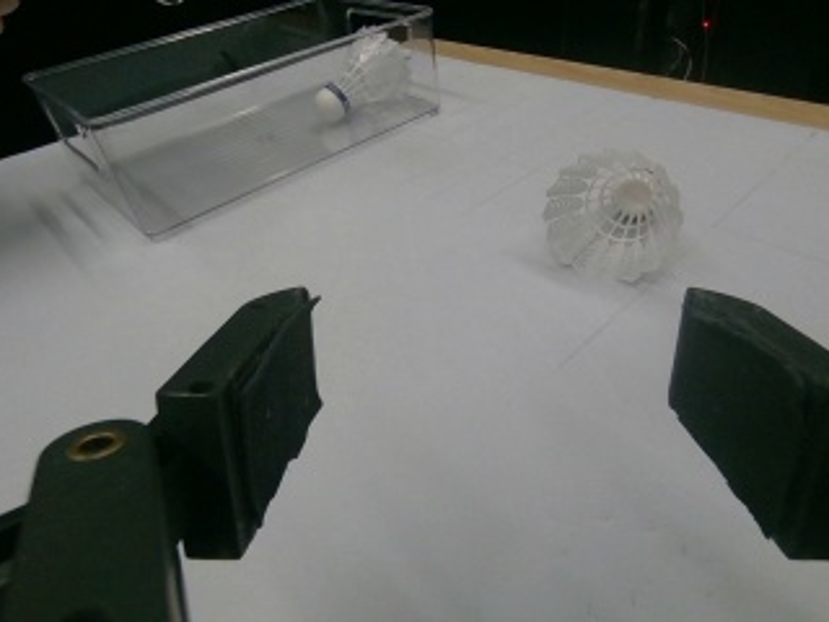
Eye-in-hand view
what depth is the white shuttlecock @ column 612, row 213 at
10.2in
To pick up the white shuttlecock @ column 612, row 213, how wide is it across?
2.4in
